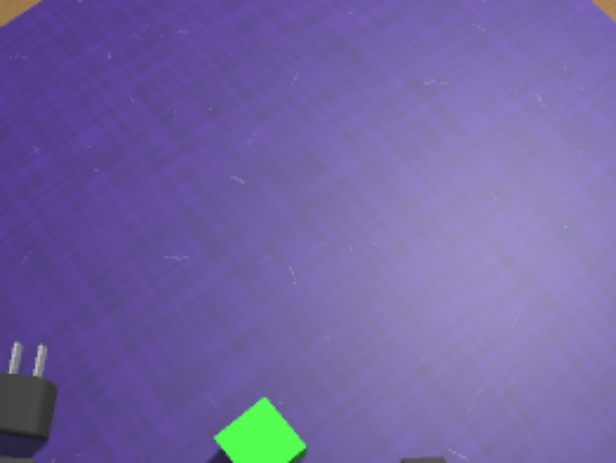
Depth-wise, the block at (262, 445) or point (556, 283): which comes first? The block at (262, 445).
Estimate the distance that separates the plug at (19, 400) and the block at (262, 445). 0.108 meters.
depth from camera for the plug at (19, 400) 0.277 meters.
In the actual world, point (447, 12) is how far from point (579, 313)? 0.187 meters.
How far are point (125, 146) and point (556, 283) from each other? 0.225 meters.
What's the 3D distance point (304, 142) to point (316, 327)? 0.098 meters.
